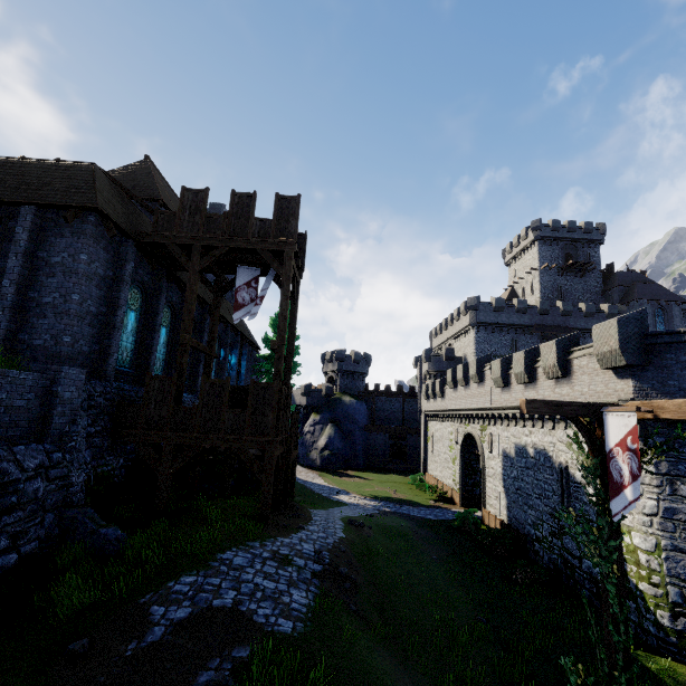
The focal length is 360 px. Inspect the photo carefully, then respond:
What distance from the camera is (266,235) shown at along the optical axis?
15111 mm

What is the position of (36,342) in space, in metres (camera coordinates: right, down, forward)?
(-10.41, -0.01, 12.16)

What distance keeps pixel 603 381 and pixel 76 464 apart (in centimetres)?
1954

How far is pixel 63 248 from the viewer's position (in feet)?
42.1

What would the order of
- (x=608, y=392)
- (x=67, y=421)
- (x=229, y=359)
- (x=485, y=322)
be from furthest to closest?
(x=485, y=322)
(x=229, y=359)
(x=608, y=392)
(x=67, y=421)

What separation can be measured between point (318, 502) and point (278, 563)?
20259mm

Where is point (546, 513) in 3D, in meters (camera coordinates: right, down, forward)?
(10.86, 9.08, 18.86)

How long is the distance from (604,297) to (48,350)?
65832mm

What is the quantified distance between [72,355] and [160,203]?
44.3ft

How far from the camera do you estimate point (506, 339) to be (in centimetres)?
4715

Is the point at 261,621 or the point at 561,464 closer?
the point at 261,621

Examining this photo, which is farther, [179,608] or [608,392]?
[608,392]

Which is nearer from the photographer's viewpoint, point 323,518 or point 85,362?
point 85,362

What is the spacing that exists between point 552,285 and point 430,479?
35.7 m

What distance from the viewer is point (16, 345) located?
12126mm

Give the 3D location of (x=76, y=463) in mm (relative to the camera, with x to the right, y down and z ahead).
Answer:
(-8132, 3679, 10869)

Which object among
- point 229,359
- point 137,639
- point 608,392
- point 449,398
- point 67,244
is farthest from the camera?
point 449,398

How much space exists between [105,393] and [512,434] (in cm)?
2254

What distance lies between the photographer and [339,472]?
45265 mm

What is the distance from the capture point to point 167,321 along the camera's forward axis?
63.1 ft

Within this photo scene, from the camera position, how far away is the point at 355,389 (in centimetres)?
5816

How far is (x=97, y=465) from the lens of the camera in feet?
40.6

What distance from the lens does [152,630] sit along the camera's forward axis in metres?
7.11
